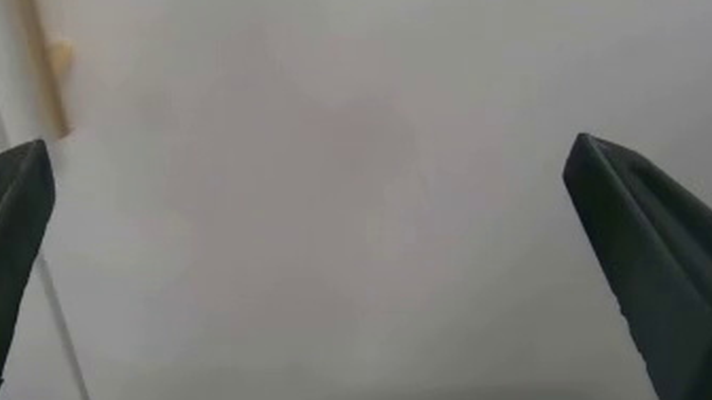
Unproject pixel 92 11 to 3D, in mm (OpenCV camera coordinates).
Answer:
(-106, -76, 264)

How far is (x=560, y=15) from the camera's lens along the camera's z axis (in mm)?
295

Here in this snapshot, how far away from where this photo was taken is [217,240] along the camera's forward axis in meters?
0.36

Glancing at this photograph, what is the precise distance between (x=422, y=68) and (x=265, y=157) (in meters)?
0.08

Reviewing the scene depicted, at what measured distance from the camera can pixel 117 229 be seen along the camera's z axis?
0.34 metres

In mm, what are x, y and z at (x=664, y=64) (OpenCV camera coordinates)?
(133, -59, 319)

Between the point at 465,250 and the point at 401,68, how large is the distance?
4.89 inches

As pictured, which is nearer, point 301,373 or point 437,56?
point 437,56

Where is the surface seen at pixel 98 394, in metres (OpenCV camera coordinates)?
(-0.172, 0.130, 0.442)

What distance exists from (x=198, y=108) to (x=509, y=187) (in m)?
0.16

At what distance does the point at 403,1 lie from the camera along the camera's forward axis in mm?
280

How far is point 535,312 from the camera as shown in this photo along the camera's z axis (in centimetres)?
42.7

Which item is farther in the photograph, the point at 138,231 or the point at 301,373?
the point at 301,373

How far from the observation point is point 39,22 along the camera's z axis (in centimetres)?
26.1

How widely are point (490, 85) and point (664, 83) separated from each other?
79 millimetres

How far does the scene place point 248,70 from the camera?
0.958ft

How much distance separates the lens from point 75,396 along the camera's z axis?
0.44m

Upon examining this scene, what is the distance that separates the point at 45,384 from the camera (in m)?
0.43

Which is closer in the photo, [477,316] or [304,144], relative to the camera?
[304,144]

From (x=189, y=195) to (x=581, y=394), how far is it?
0.32 meters

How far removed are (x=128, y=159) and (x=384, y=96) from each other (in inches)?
4.83
